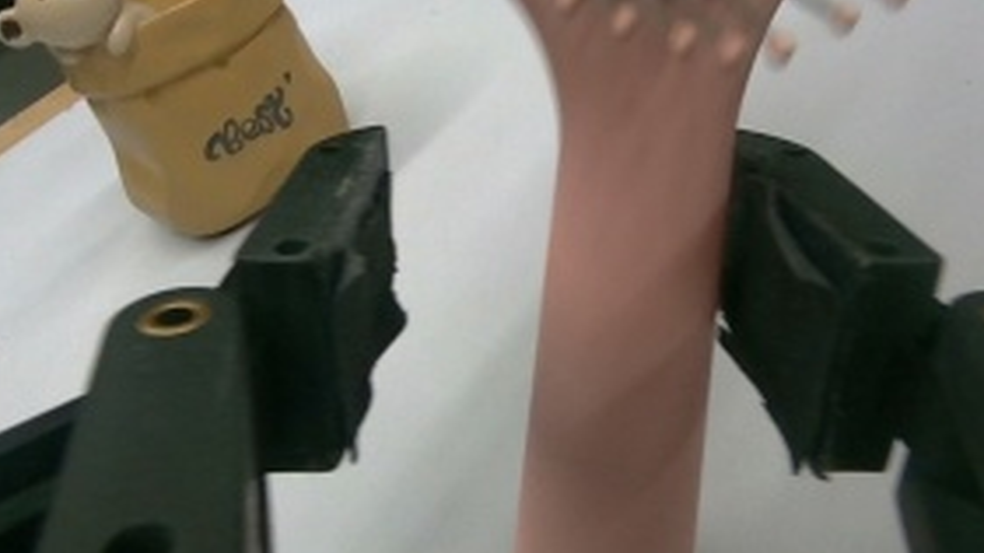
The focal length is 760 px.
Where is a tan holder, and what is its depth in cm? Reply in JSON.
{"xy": [211, 103], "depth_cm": 24.1}
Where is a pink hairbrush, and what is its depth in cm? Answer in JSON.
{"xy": [649, 8], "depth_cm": 8.2}
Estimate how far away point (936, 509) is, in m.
0.069
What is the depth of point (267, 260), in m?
0.077
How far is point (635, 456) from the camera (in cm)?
9.7
